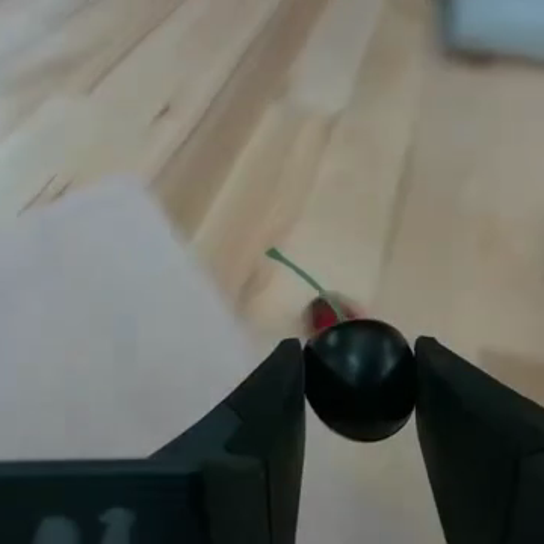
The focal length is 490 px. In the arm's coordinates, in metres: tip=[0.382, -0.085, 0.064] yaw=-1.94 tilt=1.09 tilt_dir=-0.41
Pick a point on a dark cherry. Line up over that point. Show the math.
Dark cherry: pixel (355, 380)
Spot straight below the gripper: (357, 361)
Error right in the picture ≈ -0.002 m
Error up in the picture ≈ -0.011 m
Picture right, in the arm's axes = (cos(yaw), sin(yaw)) = (cos(-1.94), sin(-1.94)) = (-0.361, -0.933)
Picture up, in the arm's axes = (-sin(yaw), cos(yaw)) = (0.933, -0.361)
Move = error right × picture right + error up × picture up = -0.002 × (-0.361, -0.933) + (-0.011) × (0.933, -0.361) = (-0.010, 0.006) m
Goal = tip + move = (0.382, -0.085) + (-0.010, 0.006) = (0.372, -0.079) m
Distance to move = √((-0.010)² + 0.006²) = 0.012 m
Lined up before moving (within 0.02 m)? 0.012 < 0.02, so yes
